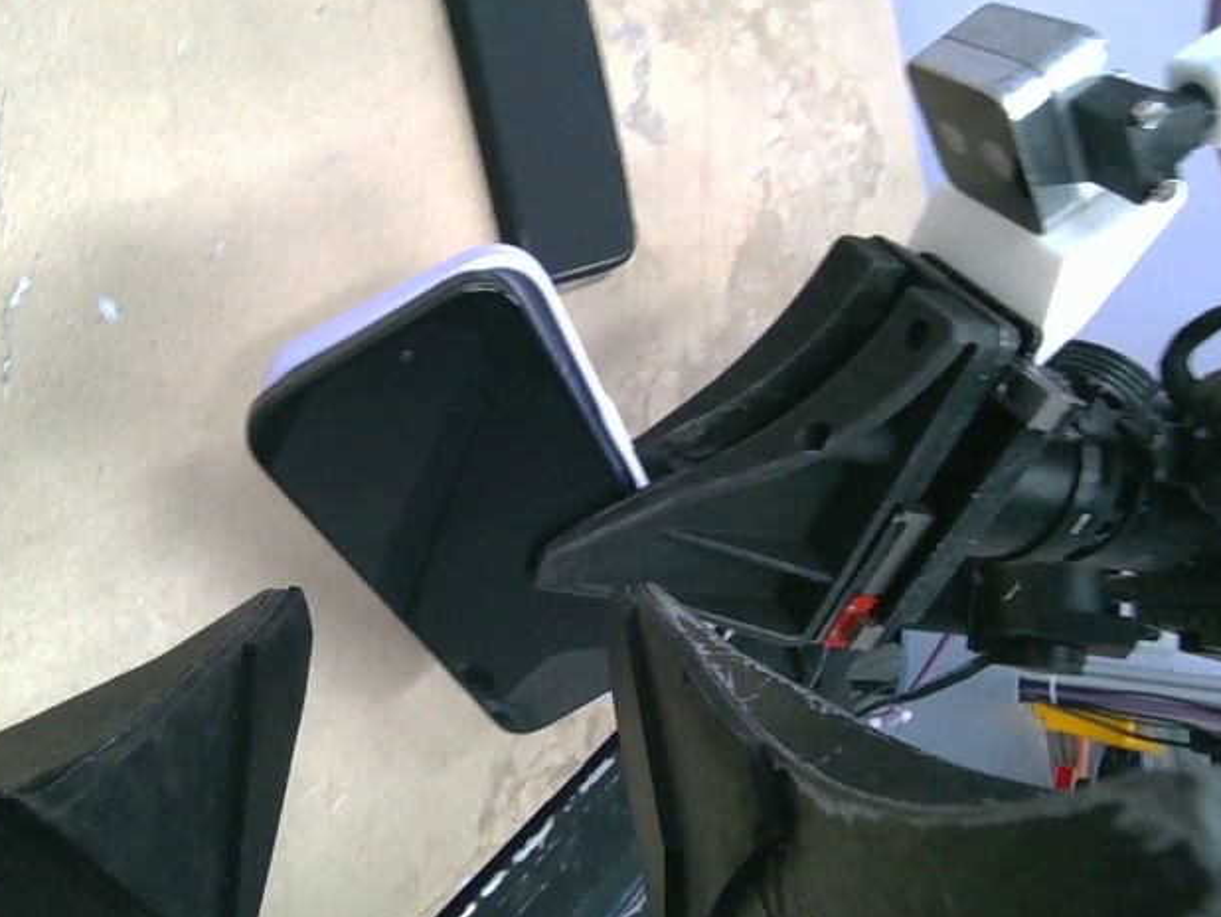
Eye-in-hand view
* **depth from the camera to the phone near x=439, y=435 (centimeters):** 20
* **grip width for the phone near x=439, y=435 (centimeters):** 8
